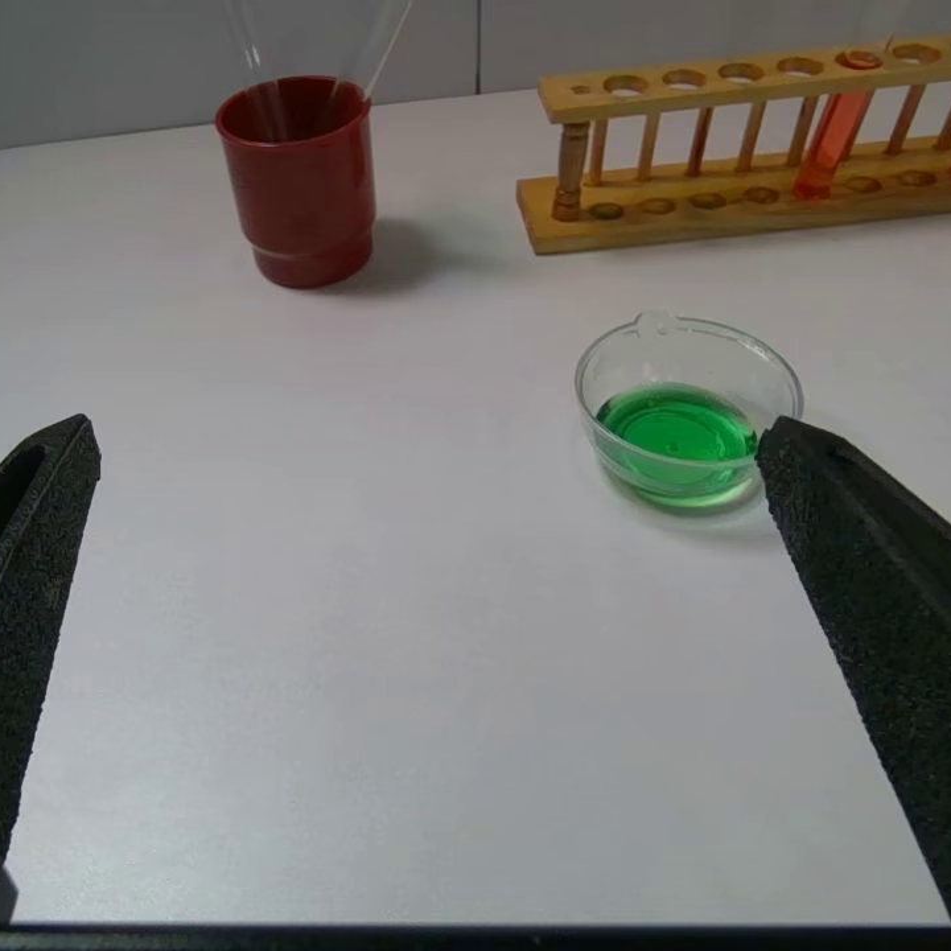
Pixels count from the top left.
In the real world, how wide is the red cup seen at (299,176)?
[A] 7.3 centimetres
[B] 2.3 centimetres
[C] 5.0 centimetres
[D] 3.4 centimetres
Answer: [A] 7.3 centimetres
